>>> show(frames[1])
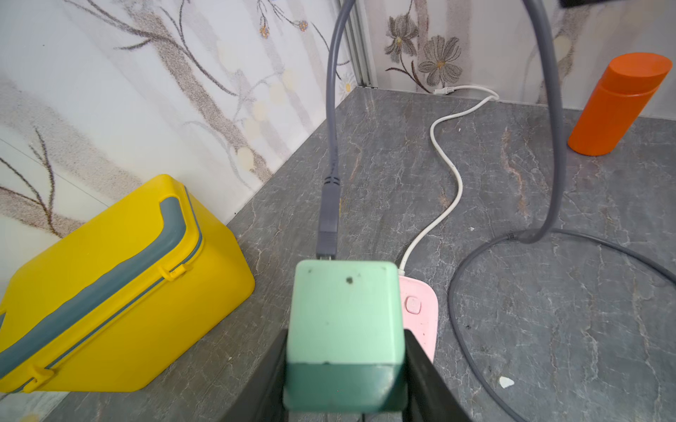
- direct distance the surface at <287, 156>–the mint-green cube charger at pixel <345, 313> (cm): 53.4
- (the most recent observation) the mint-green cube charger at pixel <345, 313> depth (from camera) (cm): 7.7
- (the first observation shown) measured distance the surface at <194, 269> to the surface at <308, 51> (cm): 49.8
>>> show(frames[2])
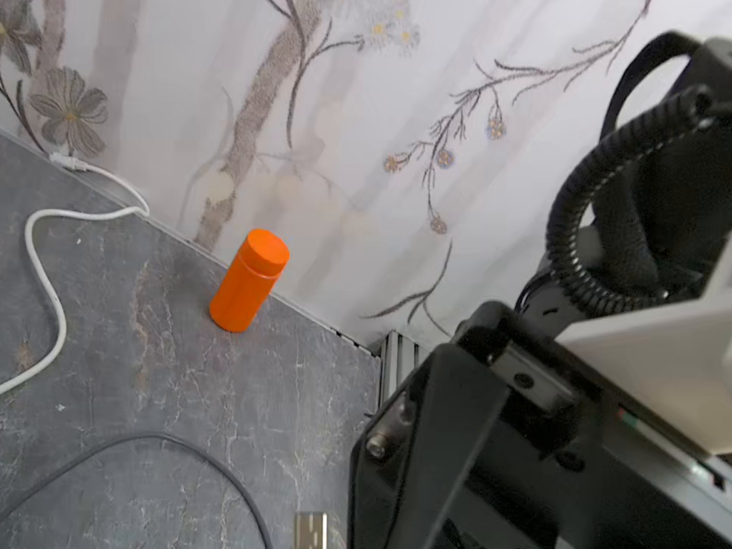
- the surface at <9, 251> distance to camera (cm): 46.4
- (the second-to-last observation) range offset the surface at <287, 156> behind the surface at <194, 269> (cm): 30.2
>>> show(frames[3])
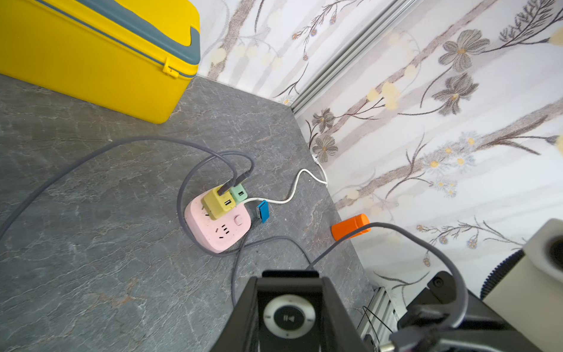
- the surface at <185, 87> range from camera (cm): 32.1
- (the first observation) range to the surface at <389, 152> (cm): 45.6
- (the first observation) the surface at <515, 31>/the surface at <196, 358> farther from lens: surface at <515, 31>
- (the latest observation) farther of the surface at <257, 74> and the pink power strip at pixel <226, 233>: surface at <257, 74>
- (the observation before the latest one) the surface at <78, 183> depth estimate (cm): 59.3
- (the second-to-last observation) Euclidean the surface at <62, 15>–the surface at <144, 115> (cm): 13.3
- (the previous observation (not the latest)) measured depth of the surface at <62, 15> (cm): 57.9
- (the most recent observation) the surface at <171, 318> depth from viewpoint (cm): 26.9
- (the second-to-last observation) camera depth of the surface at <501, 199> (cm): 68.2
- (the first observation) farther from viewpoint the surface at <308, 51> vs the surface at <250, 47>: surface at <308, 51>
